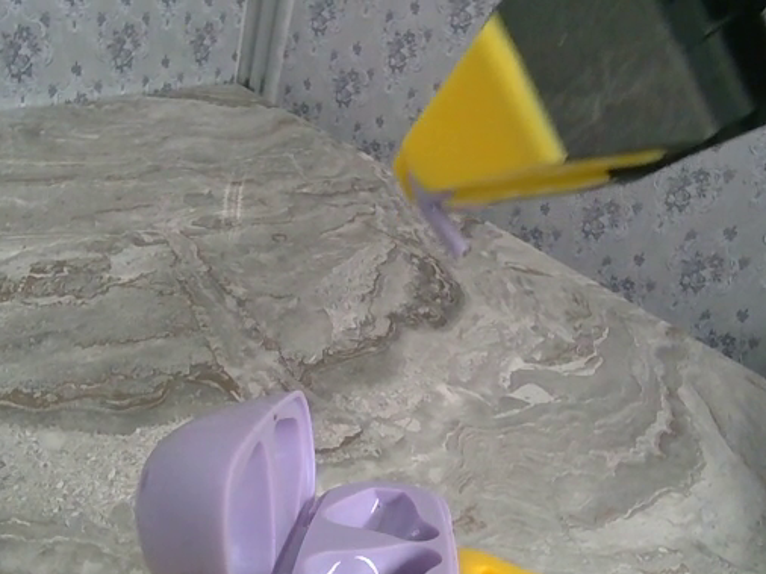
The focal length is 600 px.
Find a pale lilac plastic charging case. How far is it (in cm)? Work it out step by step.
Position in the image: (353, 568)
Opposite edges: (146, 559), (456, 559)
Size in the image = 456 − 146 = 310 px
Real size ≈ 3.6 cm
Depth = focal length × real size / size in the image = 600 × 3.6 / 310 = 7.0 cm
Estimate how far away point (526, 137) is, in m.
0.133
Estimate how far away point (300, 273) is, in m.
0.459
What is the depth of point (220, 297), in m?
0.408
